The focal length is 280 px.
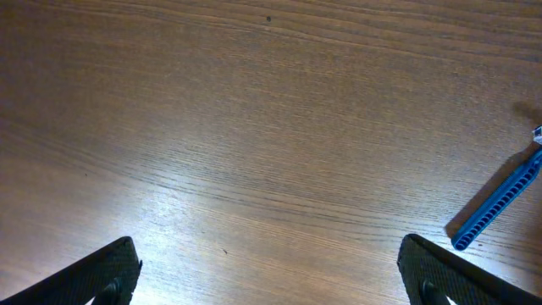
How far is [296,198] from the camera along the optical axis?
0.265m

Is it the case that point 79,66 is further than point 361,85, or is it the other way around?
point 79,66

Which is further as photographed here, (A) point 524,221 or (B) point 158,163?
(B) point 158,163

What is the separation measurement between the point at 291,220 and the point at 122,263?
20.3 cm

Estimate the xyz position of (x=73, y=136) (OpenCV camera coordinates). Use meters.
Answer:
(-0.221, -0.018, 0.304)

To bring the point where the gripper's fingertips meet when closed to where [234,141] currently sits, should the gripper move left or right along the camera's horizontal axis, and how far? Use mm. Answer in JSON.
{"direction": "left", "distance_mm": 34}

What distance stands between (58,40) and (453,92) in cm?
35.3

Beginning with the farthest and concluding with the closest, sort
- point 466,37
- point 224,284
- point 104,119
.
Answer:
point 224,284
point 104,119
point 466,37

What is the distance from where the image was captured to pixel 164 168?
289 mm

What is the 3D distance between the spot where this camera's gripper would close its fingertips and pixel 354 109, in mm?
160

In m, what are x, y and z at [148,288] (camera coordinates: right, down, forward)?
(-0.166, 0.182, 0.367)

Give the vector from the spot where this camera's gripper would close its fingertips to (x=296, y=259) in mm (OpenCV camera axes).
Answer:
(28, 79, 195)

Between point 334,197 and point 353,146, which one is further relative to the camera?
point 334,197

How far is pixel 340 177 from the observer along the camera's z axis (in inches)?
9.68

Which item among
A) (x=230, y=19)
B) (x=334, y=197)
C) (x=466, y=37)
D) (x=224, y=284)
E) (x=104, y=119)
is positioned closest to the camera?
(x=466, y=37)

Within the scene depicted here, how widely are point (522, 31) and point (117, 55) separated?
0.319 metres

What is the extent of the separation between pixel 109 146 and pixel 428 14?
31.6cm

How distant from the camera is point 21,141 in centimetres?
32.5

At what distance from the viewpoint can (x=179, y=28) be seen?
23.3 centimetres

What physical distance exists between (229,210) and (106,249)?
8.30 inches

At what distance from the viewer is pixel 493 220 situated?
0.747ft

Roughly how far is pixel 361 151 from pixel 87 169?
0.301 m

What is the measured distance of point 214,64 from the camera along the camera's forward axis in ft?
0.777

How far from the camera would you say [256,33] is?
0.721 feet

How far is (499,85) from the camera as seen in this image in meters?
0.193

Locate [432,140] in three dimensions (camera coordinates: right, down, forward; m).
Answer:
(0.127, -0.010, 0.216)

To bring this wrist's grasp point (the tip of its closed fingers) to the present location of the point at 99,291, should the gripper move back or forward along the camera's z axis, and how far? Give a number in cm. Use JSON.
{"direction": "back", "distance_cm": 2.1}
